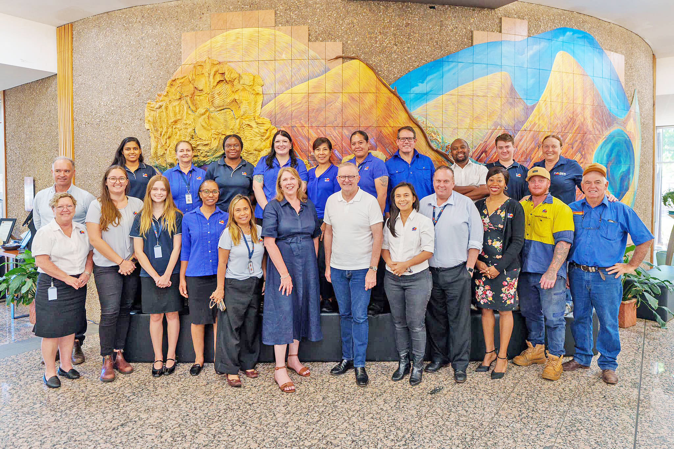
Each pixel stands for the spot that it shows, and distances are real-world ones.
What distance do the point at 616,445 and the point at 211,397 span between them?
8.17ft

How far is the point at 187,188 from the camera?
12.0ft

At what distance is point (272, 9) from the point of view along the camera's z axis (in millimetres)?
4555

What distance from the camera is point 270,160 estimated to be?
3.50 m

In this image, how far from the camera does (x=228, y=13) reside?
4574 millimetres

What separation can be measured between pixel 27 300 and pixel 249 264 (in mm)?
3140

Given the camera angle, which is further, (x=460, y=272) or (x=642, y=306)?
(x=642, y=306)

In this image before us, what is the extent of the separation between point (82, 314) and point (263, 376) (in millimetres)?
1486

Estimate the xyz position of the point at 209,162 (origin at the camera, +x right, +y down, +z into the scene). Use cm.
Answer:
(-155, -75, 474)

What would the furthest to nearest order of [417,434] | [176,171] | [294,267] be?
[176,171] → [294,267] → [417,434]

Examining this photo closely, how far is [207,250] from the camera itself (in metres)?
3.00

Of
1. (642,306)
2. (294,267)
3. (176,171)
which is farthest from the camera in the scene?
(642,306)

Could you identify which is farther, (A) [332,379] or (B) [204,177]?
(B) [204,177]

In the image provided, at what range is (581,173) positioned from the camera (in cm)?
371

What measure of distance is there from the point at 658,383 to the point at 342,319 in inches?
95.1

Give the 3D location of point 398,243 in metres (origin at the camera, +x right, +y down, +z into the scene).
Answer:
(0.46, 0.14, 2.88)

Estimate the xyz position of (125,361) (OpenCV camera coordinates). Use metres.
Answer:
(-1.77, 1.14, 3.26)

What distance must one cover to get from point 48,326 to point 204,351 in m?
1.14

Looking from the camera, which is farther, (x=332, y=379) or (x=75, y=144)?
(x=75, y=144)

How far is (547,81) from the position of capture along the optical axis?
5004mm

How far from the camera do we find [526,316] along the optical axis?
126 inches

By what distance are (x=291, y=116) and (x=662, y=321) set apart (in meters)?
4.75

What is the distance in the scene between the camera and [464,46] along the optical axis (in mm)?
4688
